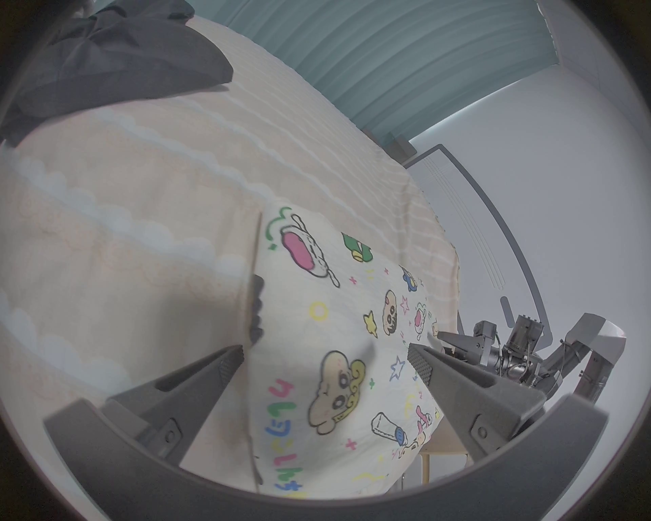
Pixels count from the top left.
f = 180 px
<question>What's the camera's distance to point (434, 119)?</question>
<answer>45.6 inches.</answer>
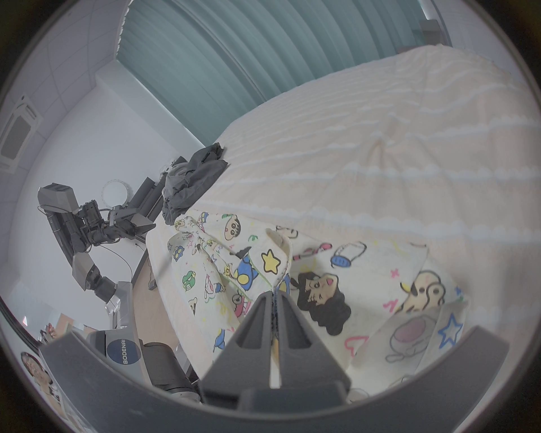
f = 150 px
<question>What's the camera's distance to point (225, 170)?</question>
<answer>21.3 inches.</answer>
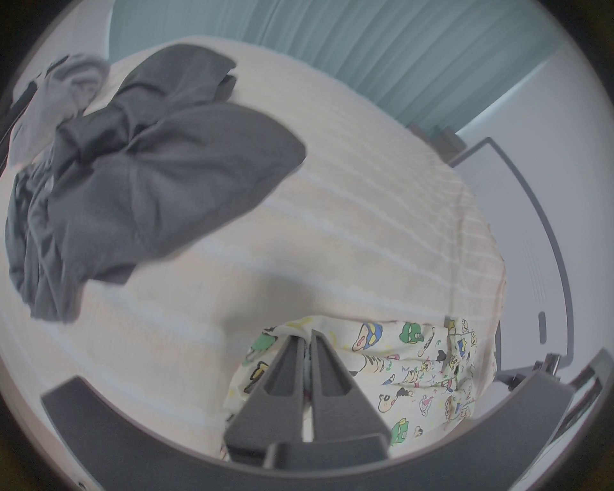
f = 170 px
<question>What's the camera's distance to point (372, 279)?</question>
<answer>8.7 inches.</answer>
